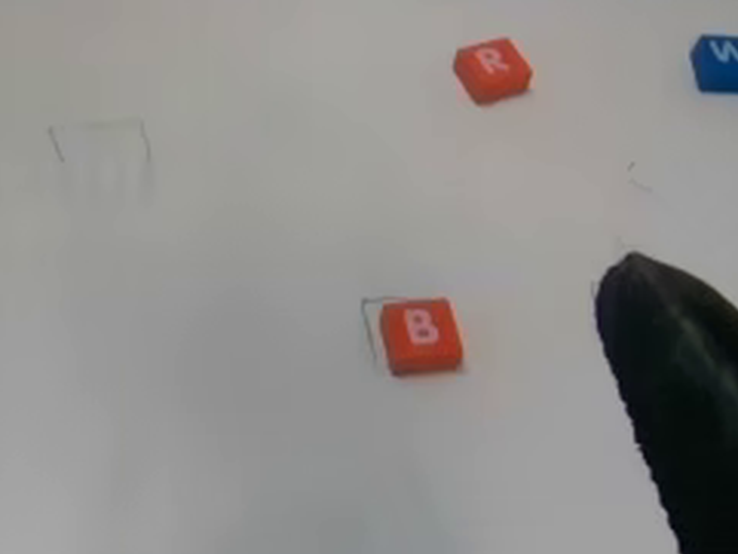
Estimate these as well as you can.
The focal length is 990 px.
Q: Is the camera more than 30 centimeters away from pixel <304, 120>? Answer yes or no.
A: Yes
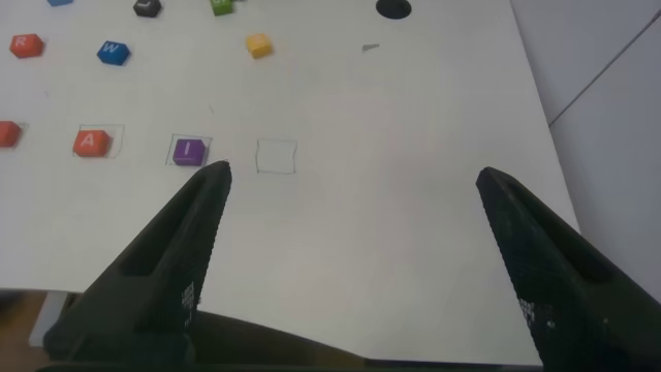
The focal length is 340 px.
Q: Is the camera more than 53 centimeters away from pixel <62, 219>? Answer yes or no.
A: No
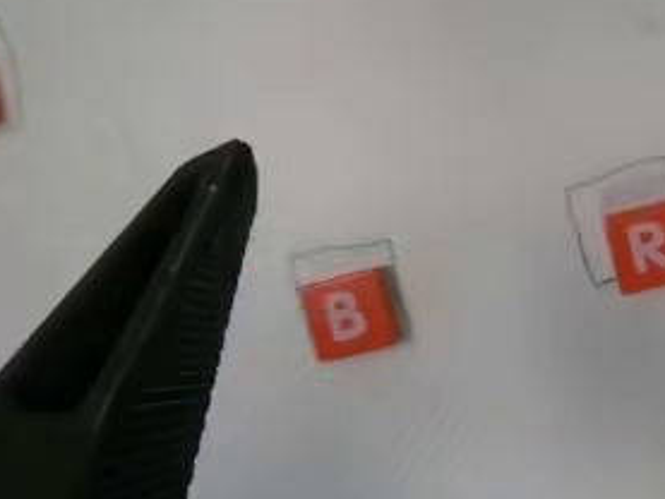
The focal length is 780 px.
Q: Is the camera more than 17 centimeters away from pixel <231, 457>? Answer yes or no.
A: Yes
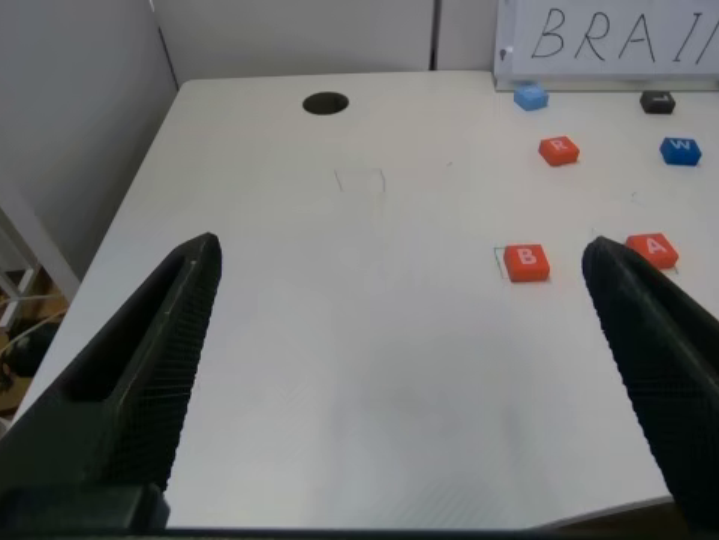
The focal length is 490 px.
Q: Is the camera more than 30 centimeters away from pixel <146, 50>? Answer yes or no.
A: Yes
